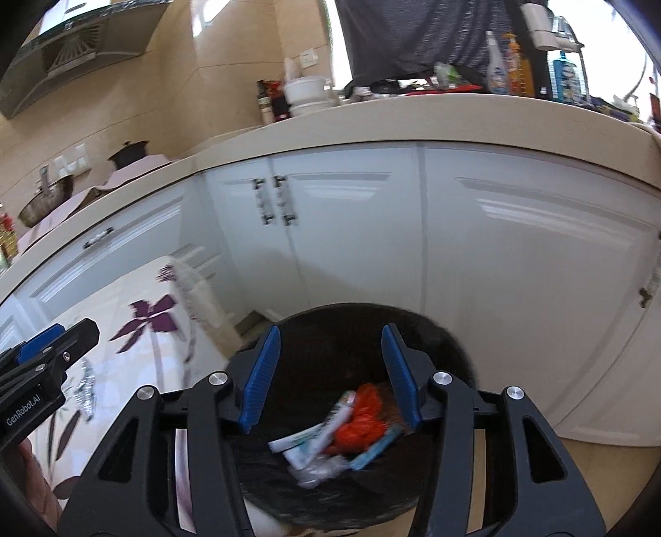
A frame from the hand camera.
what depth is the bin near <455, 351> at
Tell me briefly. Roughly 23.1 centimeters from the viewpoint.
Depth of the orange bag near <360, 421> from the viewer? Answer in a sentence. It's 28.0 centimeters away.
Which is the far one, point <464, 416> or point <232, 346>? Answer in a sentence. I think point <232, 346>.
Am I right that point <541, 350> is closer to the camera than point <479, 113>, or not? No.
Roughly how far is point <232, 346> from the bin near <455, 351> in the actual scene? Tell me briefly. Close to 53.1 centimeters.
